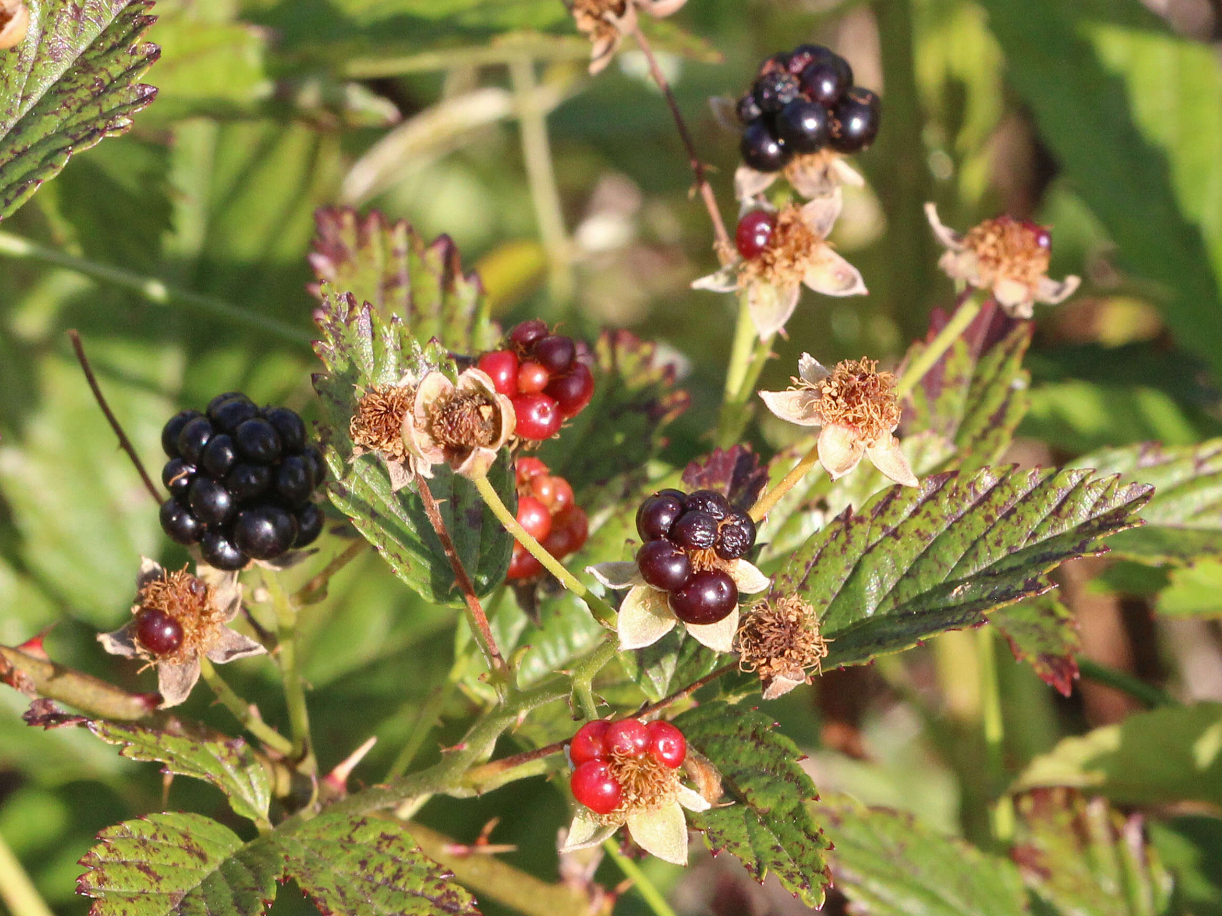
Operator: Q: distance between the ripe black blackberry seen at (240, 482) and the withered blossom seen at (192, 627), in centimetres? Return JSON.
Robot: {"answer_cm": 1.3}
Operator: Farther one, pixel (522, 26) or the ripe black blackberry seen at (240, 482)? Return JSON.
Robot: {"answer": "pixel (522, 26)"}
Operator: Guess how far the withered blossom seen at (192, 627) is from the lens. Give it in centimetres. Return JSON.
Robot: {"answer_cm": 20.4}
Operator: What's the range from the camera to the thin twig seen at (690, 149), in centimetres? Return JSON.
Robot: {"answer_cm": 22.5}
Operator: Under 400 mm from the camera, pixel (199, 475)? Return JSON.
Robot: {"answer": true}
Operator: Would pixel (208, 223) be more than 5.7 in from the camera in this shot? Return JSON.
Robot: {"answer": true}
